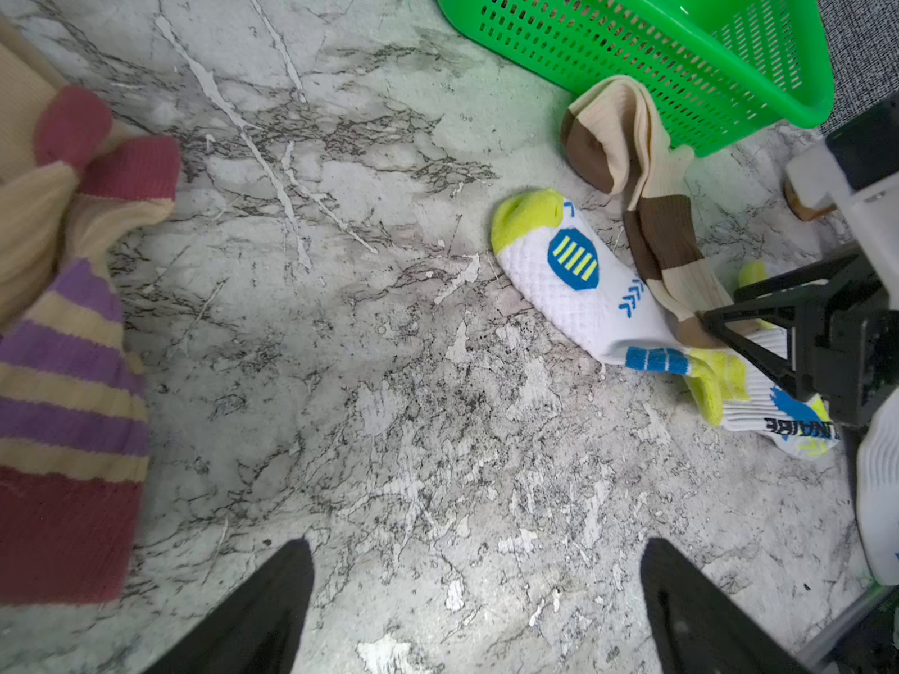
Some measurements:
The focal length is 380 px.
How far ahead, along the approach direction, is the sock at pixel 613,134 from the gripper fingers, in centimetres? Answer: 26.9 cm
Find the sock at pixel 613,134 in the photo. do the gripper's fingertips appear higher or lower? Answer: lower
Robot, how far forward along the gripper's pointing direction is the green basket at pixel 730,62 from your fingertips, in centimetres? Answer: 25.2 cm
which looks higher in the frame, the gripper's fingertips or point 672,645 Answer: the gripper's fingertips
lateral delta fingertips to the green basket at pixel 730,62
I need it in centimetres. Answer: right 17.9 cm
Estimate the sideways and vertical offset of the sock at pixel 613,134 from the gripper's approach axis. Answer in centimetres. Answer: right 11.2 cm / up 9.1 cm
